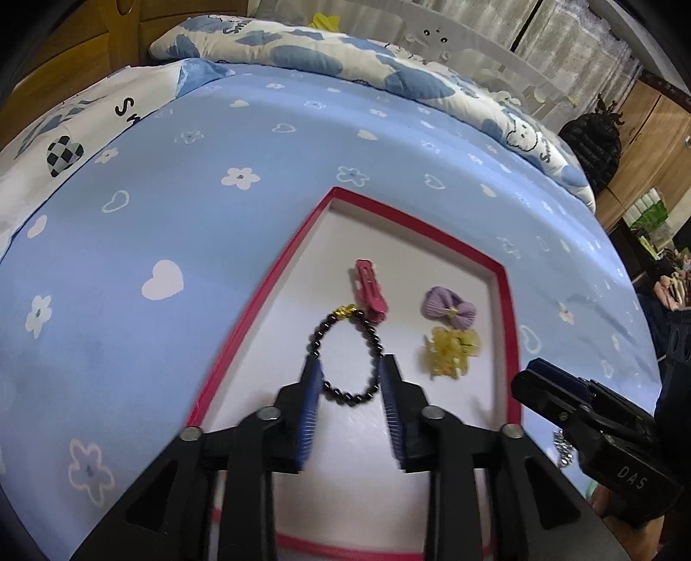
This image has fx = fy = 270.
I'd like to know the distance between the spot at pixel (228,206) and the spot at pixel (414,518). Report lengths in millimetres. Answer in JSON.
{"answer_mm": 306}
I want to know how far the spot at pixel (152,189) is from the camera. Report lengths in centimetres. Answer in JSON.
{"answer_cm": 21.6}
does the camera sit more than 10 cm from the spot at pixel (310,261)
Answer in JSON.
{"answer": true}
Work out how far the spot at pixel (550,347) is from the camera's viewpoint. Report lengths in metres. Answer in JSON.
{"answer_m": 0.261}
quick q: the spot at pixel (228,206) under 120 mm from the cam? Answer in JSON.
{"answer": false}
